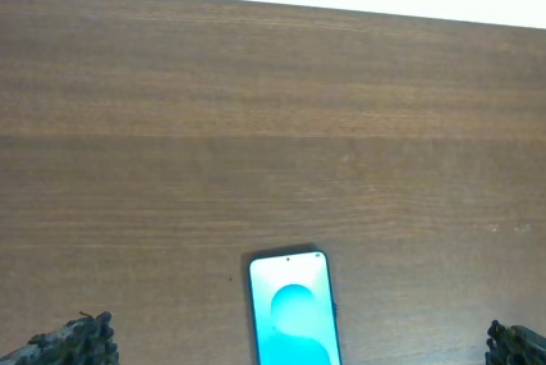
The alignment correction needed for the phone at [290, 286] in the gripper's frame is 17 mm left and 170 mm down.
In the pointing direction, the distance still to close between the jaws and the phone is 238 mm.
